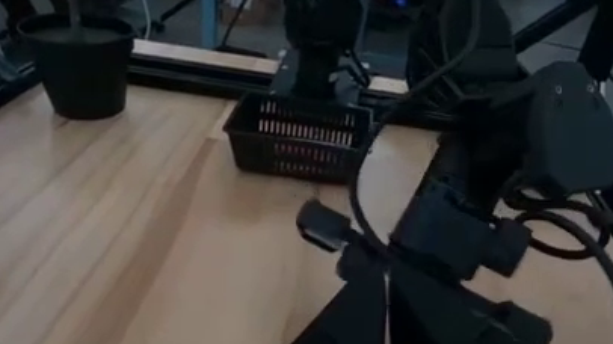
depth reading for point column 145, row 106 (millimeters) = 667
point column 162, row 314 camera depth (millimeters) = 368
depth offset point column 390, row 18 relative to point column 450, row 79 (millimeters) = 3364
